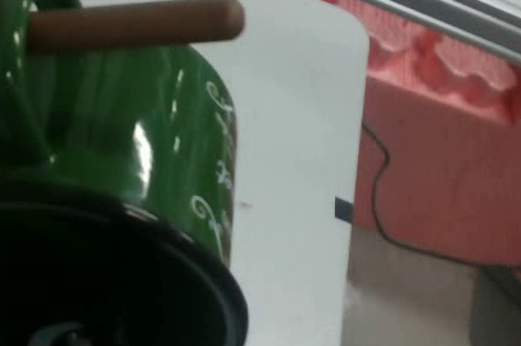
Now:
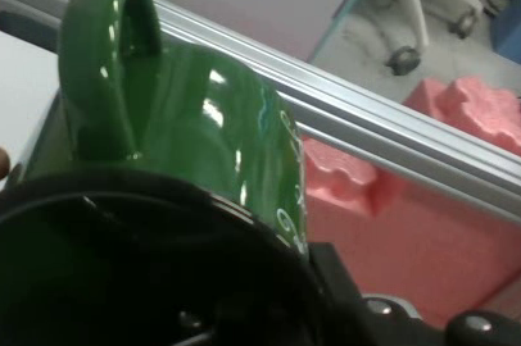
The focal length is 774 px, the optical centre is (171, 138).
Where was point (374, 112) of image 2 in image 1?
out of view
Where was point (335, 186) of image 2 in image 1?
[470, 92]
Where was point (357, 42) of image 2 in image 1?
out of view
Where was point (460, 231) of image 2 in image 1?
out of view
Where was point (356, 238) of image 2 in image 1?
[489, 148]
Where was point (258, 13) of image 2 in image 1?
out of view
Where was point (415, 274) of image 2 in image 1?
out of view
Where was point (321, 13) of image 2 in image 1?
out of view
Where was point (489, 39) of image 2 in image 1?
out of view
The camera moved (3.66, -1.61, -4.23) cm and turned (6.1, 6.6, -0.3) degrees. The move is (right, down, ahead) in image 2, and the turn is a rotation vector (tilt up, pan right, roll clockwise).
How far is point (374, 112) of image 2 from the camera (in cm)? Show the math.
Match in image 1: out of view, so can't triangulate
Depth ≈ 92.3 cm
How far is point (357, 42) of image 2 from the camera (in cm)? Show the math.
Match in image 1: out of view, so can't triangulate
Depth ≈ 208.7 cm
